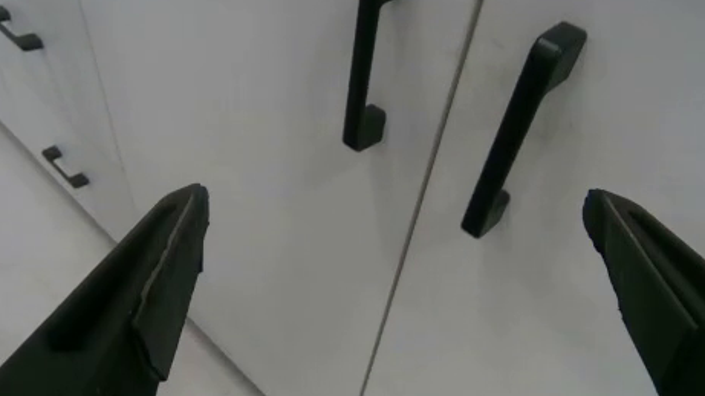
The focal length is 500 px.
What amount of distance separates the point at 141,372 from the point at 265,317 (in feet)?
1.495

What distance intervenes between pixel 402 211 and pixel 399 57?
0.094 m

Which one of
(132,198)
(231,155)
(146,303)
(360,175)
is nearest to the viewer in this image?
(146,303)

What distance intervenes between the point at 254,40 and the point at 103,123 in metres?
0.355

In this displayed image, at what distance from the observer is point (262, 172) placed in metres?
0.395

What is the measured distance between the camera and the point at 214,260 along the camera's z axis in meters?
0.552

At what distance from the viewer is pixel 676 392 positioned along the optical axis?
8.7cm

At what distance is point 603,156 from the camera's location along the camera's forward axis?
206 mm

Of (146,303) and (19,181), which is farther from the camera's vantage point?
(19,181)

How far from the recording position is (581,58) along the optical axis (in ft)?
0.638

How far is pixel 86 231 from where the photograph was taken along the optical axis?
975 mm

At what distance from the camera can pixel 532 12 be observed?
0.200 m

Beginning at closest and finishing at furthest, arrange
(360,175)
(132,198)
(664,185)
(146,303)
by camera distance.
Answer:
(146,303), (664,185), (360,175), (132,198)

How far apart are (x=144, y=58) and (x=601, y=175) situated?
38.9cm

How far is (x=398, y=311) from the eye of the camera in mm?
358

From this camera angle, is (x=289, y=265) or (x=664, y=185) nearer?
(x=664, y=185)

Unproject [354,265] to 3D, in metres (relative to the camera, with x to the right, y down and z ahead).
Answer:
(0.001, 0.049, 0.368)

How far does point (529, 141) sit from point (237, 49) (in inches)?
8.32

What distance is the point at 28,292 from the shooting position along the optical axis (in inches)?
34.40

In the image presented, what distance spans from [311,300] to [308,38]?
23.2 cm

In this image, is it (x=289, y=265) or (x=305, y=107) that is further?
(x=289, y=265)

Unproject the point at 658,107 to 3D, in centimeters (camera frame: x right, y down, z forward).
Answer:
(11.3, -3.3, 18.4)

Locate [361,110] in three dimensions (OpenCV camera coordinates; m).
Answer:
(0.005, -0.045, 0.262)
